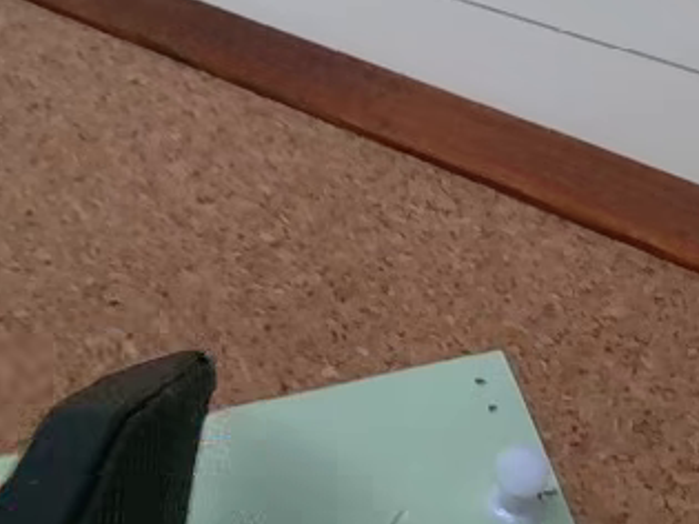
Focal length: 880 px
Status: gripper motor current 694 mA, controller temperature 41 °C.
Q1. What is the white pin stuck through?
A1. The pale green card

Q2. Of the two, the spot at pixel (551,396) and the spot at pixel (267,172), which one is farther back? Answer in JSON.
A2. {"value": "spot at pixel (267,172)"}

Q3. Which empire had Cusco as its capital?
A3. Cusco was the capital of the Inca Empire.

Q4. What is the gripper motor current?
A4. The gripper motor current is 694 mA.

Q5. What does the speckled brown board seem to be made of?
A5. It seems to be made of cork.

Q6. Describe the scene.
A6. A pale green card is fixed to a cork board with a white pin near its right edge. A reddish-brown wooden frame runs diagonally along the top, with a white surface beyond it. A dark gripper finger reaches in at the lower left.

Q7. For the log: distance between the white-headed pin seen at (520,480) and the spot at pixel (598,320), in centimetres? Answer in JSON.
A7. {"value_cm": 3.5}

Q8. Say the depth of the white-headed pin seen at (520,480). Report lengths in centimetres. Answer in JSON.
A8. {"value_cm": 10.7}

